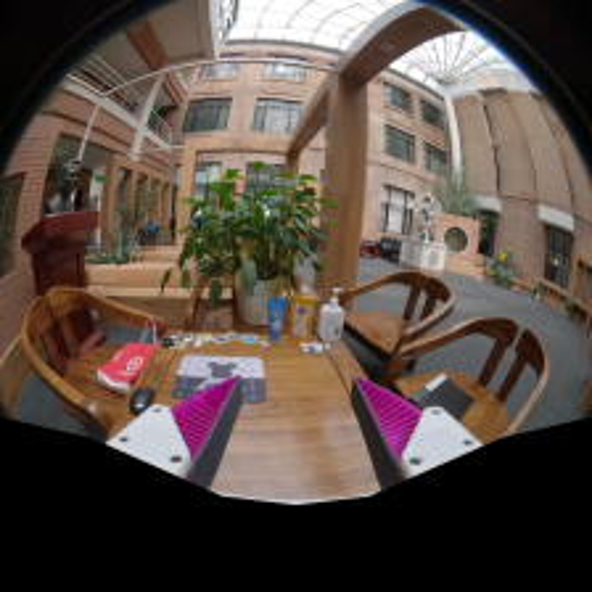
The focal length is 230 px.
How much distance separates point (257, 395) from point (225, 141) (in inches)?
195.86

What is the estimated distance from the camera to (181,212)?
410.7 cm

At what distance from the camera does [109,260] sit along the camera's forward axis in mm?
2407

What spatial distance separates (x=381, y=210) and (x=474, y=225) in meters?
3.666

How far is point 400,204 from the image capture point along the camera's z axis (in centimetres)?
754.3

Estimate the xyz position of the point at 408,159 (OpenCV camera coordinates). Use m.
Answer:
(4.193, -5.066, 6.796)

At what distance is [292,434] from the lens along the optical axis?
43.6 cm

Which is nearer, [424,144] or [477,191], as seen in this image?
[477,191]

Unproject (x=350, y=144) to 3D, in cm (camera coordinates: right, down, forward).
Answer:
(45.2, -126.9, 160.1)

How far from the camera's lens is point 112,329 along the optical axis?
1676 mm

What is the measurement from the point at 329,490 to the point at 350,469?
0.067 meters

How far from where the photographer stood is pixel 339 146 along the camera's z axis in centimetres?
160.2

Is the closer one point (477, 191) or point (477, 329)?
point (477, 329)

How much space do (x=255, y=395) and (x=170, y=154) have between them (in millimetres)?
8877

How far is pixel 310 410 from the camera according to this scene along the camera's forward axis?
51.3 cm

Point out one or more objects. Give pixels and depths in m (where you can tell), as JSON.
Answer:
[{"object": "wooden table", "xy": [297, 437], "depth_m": 0.428}, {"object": "potted plant", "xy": [252, 233], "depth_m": 1.146}, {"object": "clear bottle", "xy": [329, 321]}, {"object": "blue container", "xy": [276, 313], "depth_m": 0.803}]

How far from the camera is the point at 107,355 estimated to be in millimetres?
791

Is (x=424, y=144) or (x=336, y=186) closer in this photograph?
(x=336, y=186)
